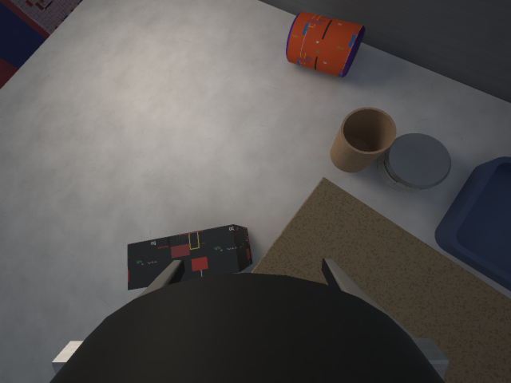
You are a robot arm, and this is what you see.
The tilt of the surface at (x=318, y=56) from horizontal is 71°.
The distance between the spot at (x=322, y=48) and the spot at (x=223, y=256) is 34.9 cm.
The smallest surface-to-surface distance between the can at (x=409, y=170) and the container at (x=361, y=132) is 0.8 cm.
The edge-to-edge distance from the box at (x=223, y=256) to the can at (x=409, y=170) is 22.8 cm.
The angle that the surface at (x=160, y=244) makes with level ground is 0°.
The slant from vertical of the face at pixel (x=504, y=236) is 90°.
